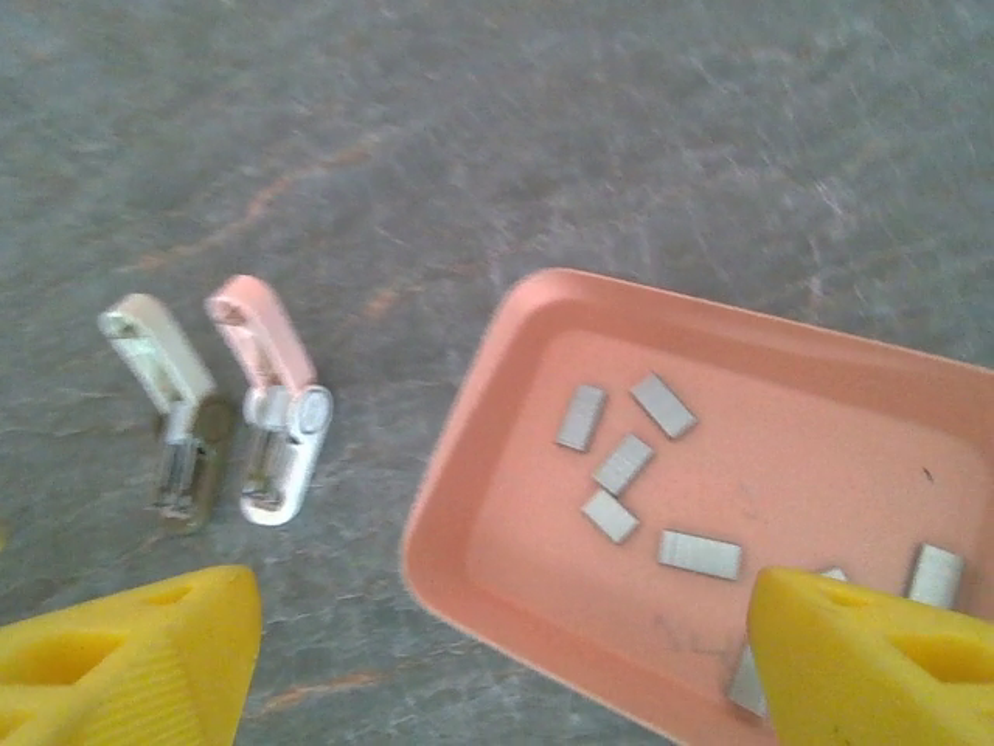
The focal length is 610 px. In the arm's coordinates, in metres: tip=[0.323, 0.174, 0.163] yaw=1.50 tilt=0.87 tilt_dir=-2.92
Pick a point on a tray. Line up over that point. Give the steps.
Tray: at (841, 449)
Spot straight below the gripper: (632, 597)
Gap right in the image: about 0.078 m
Gap up in the image: about 0.049 m
Image right, in the arm's axes = (cos(yaw), sin(yaw)) = (cos(1.50), sin(1.50)) = (0.071, 0.997)
Image up, in the arm's axes = (-sin(yaw), cos(yaw)) = (-0.997, 0.071)
Move = gap right * image right + gap up * image up = 0.078 * (0.071, 0.997) + 0.049 * (-0.997, 0.071) = (-0.043, 0.081) m
Goal = tip + move = (0.323, 0.174) + (-0.043, 0.081) = (0.280, 0.255) m
Length of the move = sqrt((-0.043)^2 + 0.081^2) = 0.092 m
Already lined up (within 0.02 m)? 0.092 >= 0.02, so no
